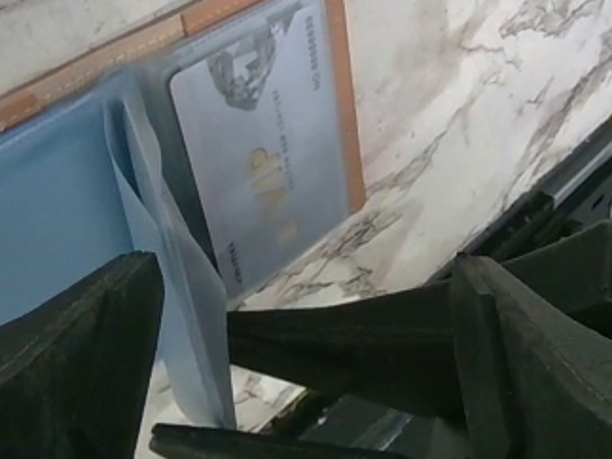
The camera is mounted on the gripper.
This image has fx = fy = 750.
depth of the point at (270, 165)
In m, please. Approximately 0.234 m
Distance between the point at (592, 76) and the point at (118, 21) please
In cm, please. Approximately 31.9 cm
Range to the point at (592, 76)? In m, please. Approximately 0.419 m
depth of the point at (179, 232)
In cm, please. Approximately 20.4 cm
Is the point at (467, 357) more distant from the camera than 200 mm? Nope
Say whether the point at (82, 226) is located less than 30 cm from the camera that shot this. Yep
